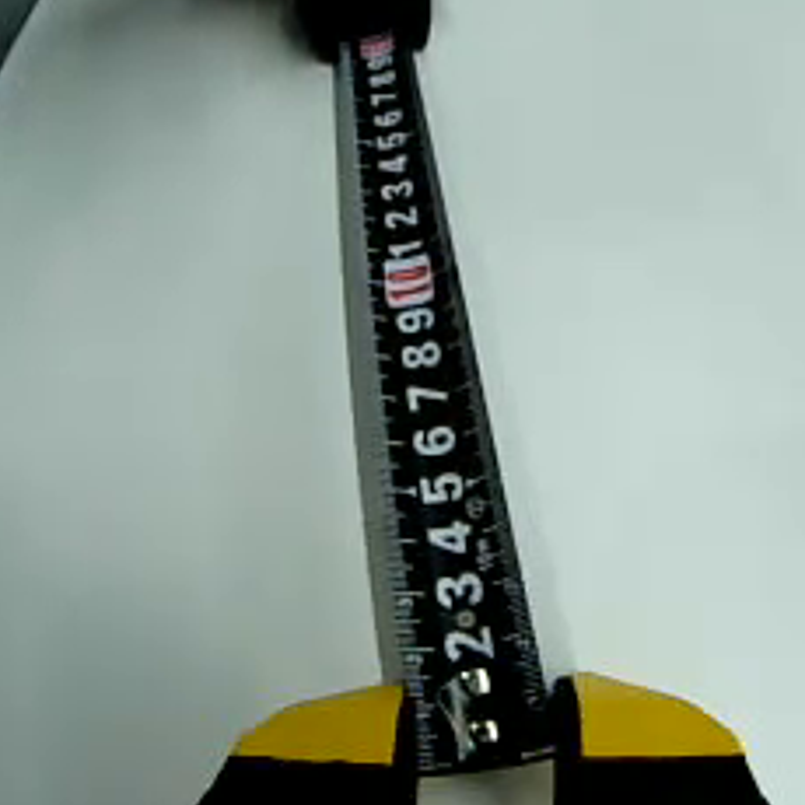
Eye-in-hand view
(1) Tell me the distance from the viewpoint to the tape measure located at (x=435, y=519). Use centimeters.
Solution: 13.6
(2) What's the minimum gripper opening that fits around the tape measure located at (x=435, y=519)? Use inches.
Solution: 1.1
